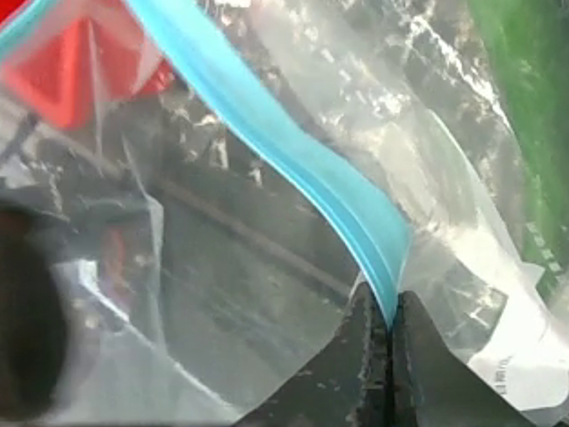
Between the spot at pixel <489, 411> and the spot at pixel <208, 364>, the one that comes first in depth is the spot at pixel <489, 411>.
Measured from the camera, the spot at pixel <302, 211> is 40.8 centimeters away.
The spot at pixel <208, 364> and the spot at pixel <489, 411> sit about 44.8 centimeters from each other.
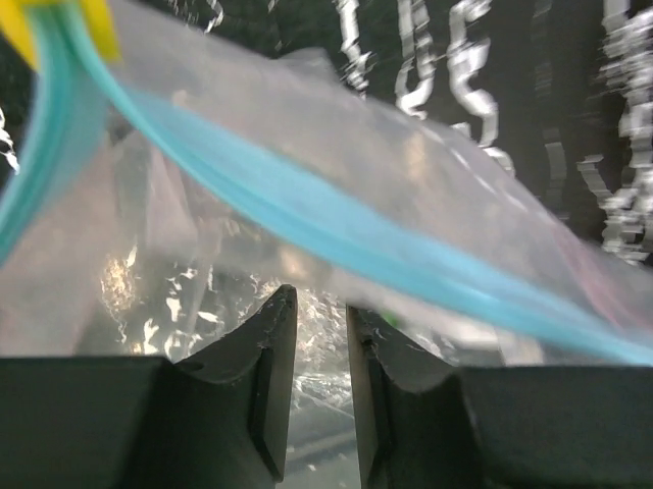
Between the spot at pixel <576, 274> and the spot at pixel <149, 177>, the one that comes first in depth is the spot at pixel <149, 177>.
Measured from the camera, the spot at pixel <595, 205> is 28.7 centimeters away.
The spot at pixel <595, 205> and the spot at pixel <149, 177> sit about 30.4 centimeters from each other.
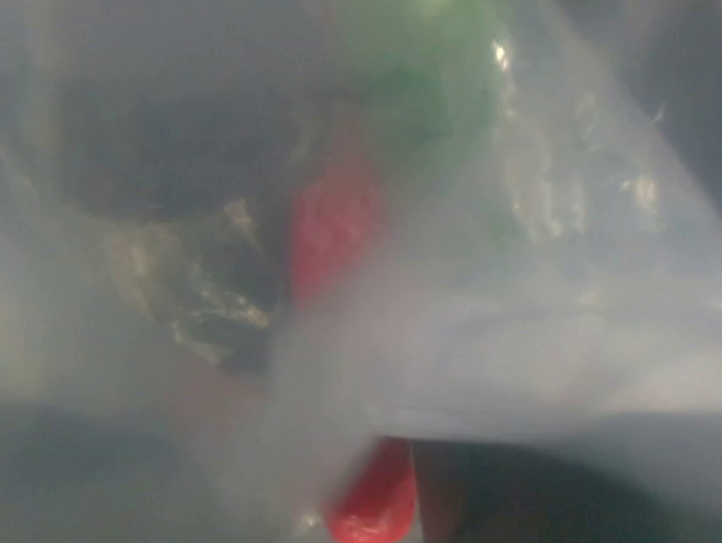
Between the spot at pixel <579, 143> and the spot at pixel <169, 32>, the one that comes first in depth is the spot at pixel <169, 32>.
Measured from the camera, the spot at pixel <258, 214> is 13.6 centimeters away.
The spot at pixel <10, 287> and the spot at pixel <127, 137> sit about 5.1 centimeters from each other.
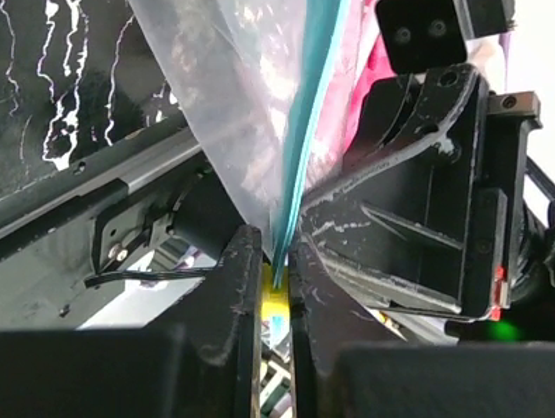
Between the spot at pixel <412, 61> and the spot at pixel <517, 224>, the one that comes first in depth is the spot at pixel <517, 224>.
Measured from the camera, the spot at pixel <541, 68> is 56.7 centimeters away.
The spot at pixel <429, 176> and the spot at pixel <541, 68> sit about 43.6 centimeters from each other.
